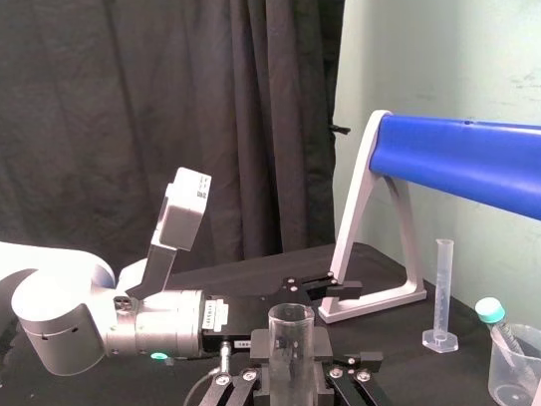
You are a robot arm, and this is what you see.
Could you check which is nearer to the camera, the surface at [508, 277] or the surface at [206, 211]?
the surface at [508, 277]
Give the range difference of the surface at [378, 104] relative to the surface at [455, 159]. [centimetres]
It's 77.0 cm farther away.
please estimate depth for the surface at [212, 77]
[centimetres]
I'd estimate 104.5 cm.
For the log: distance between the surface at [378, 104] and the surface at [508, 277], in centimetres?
58.2 cm
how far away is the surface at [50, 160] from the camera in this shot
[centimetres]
Roughly 107.0 cm.
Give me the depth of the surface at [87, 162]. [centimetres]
Estimated at 108.7 cm.
